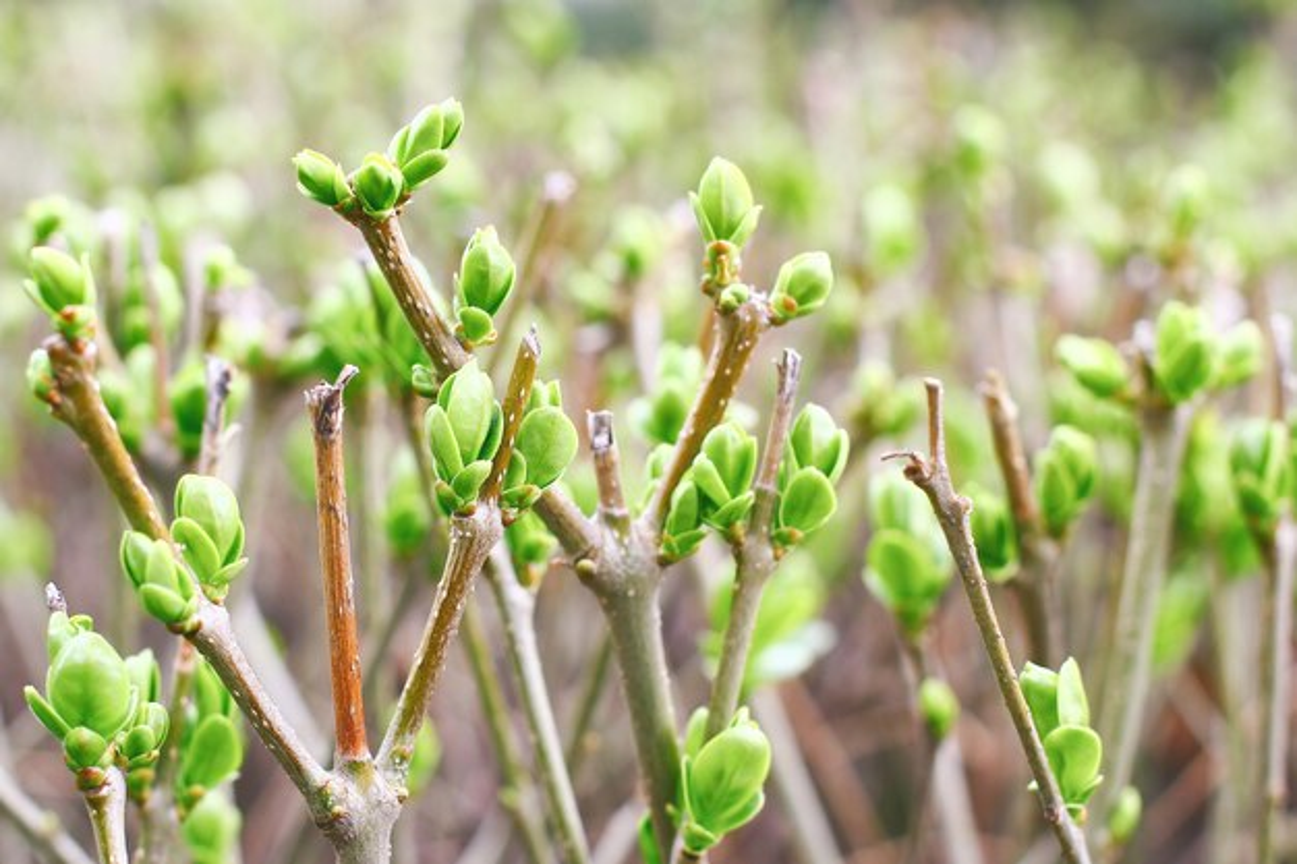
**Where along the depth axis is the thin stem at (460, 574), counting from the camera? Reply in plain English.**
Around 256 millimetres.

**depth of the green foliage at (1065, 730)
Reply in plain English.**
Close to 273 millimetres.

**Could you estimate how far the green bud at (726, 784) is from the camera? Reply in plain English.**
The depth is 268 millimetres.

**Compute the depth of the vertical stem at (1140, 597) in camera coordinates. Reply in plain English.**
I'd estimate 334 millimetres.

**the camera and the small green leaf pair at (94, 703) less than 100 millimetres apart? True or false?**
False.

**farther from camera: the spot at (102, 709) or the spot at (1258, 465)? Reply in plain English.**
It would be the spot at (1258, 465).

